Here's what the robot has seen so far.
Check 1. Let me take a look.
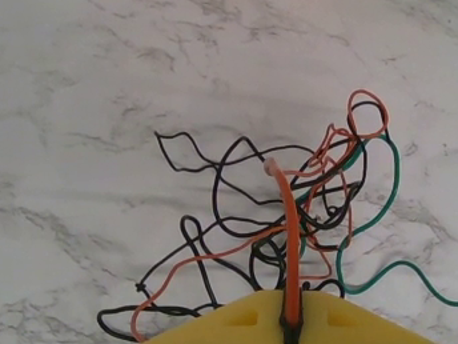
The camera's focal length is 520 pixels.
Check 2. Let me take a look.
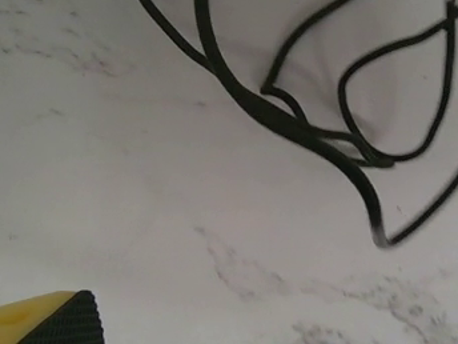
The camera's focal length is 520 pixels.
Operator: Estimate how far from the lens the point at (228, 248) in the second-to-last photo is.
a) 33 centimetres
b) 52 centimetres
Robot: a)
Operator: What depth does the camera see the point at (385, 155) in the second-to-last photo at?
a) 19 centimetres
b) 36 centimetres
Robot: b)
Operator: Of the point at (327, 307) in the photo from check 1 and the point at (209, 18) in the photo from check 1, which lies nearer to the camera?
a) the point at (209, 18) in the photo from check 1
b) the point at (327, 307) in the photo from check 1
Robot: b)
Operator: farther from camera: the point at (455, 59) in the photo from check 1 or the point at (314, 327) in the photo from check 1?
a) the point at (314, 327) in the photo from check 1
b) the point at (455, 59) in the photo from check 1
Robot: b)
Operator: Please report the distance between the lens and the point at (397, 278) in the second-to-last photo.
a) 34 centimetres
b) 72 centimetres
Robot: a)
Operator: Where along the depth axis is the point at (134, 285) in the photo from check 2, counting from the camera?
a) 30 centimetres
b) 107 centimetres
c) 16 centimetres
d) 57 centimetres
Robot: c)
